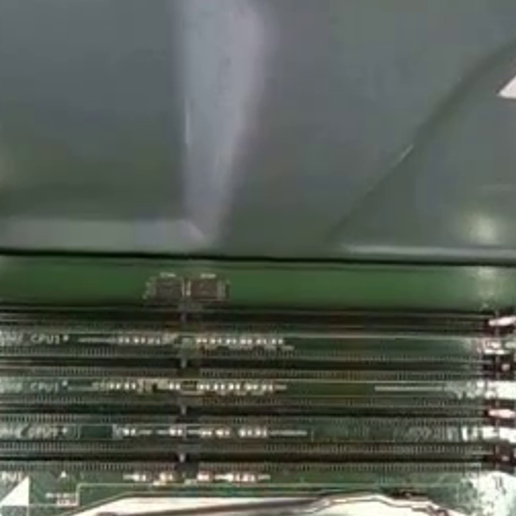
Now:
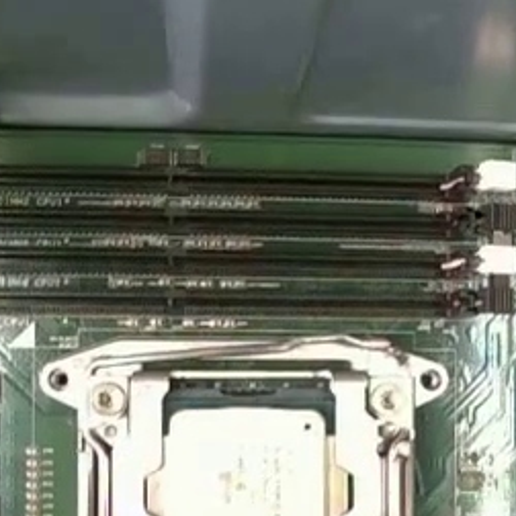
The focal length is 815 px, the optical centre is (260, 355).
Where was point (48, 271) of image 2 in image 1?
[43, 419]
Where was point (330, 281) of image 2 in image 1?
[364, 429]
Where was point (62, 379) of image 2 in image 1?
out of view
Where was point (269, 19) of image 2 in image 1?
[309, 184]
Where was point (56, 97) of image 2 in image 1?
[54, 226]
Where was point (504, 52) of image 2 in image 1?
out of view
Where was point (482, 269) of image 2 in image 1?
out of view
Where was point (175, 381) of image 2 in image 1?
out of view
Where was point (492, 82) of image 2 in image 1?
out of view
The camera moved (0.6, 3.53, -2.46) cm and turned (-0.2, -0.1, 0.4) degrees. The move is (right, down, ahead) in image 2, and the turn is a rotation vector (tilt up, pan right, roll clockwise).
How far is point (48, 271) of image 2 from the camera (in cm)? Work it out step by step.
In image 1: (43, 419)
Lens distortion: small
Corrected for the turn = (43, 419) rotated by (0.2, 0.1, -0.4) degrees = (45, 418)
Parallax in y = 418 − 271 = 147 px
Pixels from centre = 418 − 355 = 63 px
Depth = (focal length × move down − pixels from centre × move ahead) / parallax = (815 × 3.53 − 63 × (-2.46)) / 147 = (2876.95 − (-154.98)) / 147 = 3031.93 / 147 = 20.6 cm
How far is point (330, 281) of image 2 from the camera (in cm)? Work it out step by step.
In image 1: (364, 429)
Lens distortion: small
Corrected for the turn = (364, 429) rotated by (0.2, 0.1, -0.4) degrees = (366, 425)
Parallax in y = 425 − 281 = 144 px
Pixels from centre = 425 − 355 = 70 px
Depth = (focal length × move down − pixels from centre × move ahead) / parallax = (815 × 3.53 − 70 × (-2.46)) / 144 = (2876.95 − (-172.2)) / 144 = 3049.15 / 144 = 21.2 cm
